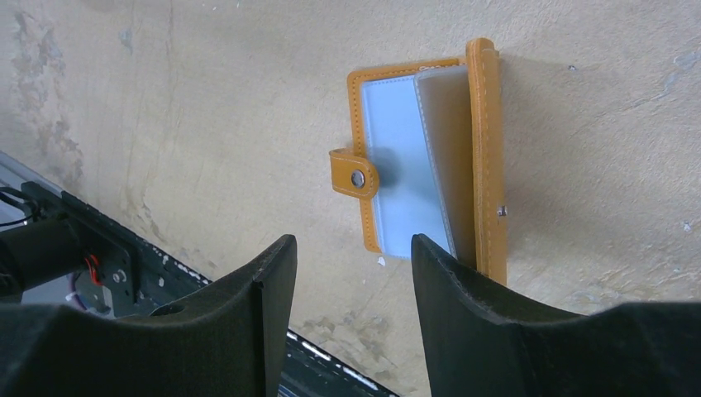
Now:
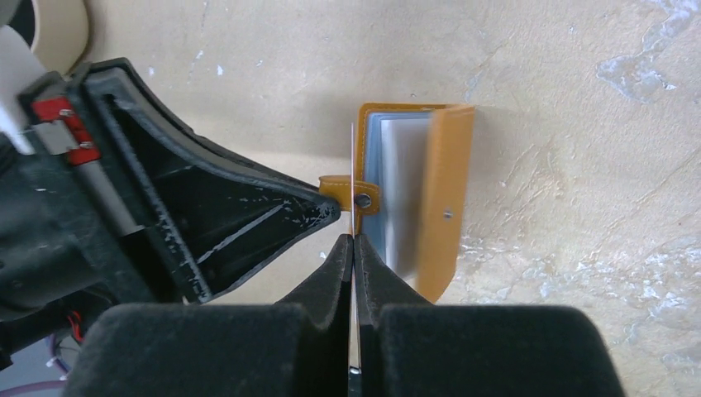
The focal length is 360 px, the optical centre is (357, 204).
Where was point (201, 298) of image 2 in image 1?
moved
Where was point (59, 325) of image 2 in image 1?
[75, 267]
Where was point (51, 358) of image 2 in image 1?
[70, 293]
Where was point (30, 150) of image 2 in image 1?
out of view
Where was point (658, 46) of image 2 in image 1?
out of view
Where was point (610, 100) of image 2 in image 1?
out of view
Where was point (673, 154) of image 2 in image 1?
out of view
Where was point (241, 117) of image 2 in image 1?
[302, 62]
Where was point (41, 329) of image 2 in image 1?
[57, 269]
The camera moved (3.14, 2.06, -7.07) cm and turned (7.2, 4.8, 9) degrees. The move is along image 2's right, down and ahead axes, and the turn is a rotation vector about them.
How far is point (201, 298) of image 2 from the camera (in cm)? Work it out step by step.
Match in image 1: it moved, so can't triangulate
Depth by eye ≈ 15.7 cm
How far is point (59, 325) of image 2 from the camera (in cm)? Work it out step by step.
Match in image 1: (75, 267)
Lens distortion: small
With the camera's turn undone = (75, 267) rotated by (-7.2, -4.8, -9) degrees = (29, 373)
Shift in y = 373 - 325 = 48 px
Pixels from centre = 373 - 204 = 169 px
Depth = (focal length · move down - pixels from centre · move ahead) / shift = (360 · 2.06 - 169 · (-7.07)) / 48 = (741.6 - (-1194.83)) / 48 = 1936.43 / 48 = 40.3 cm
